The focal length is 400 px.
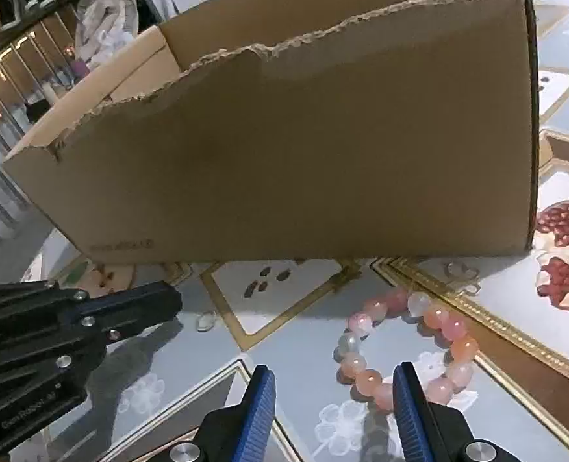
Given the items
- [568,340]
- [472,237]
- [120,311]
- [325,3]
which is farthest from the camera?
[325,3]

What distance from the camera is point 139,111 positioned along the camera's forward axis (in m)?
0.151

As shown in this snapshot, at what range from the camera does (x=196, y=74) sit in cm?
13.0

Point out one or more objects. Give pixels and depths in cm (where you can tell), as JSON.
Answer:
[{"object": "torn cardboard box", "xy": [299, 140], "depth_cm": 14.2}, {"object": "pink bead bracelet", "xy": [406, 348]}]

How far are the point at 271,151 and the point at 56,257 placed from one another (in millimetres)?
296

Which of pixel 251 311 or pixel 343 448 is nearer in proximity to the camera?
pixel 343 448

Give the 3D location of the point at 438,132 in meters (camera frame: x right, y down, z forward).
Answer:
(0.049, -0.033, 0.120)

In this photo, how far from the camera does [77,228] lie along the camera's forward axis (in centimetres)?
25.1

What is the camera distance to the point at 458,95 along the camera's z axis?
10.8 centimetres

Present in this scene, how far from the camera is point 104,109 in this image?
0.155 metres

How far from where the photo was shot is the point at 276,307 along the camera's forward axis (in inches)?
7.39

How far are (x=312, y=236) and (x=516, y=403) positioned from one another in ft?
0.373

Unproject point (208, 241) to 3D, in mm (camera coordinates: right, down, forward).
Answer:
(-41, 5, 214)

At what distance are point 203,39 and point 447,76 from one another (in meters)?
0.314

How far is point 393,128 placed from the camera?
126 millimetres

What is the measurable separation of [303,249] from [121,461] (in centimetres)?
14.1

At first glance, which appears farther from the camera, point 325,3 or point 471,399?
point 325,3

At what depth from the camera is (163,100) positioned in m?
0.143
